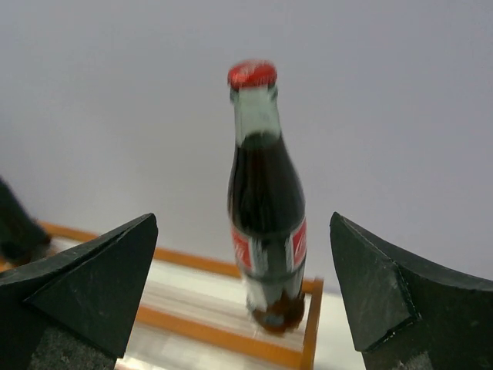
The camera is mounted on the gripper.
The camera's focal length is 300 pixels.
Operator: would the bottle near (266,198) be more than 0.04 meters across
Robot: yep
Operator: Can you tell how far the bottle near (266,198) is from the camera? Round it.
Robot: 0.21 meters
